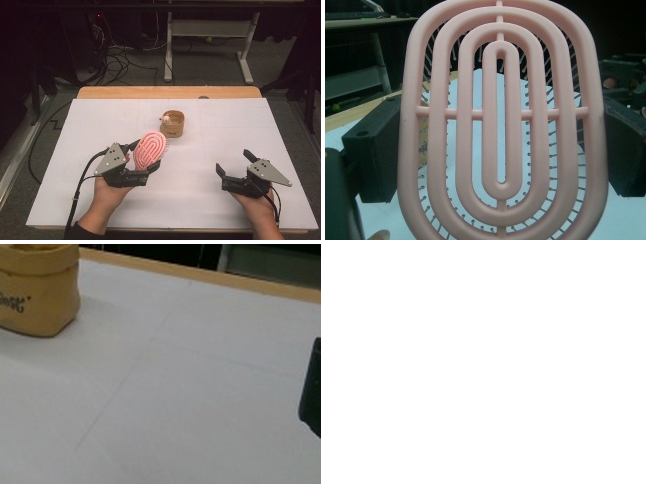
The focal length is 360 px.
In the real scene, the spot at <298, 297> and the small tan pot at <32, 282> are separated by 13.0 in, point to point.
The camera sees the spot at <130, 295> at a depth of 15.0 in.
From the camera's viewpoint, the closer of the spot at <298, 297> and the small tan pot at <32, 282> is the small tan pot at <32, 282>.
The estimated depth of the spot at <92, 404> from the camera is 9.3 in.
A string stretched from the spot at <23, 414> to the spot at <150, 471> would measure 3.4 in.
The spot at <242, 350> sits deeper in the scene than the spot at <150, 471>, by 4.6 in.
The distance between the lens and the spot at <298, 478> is 8.4 in.
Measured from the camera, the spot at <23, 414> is 8.6 in away.
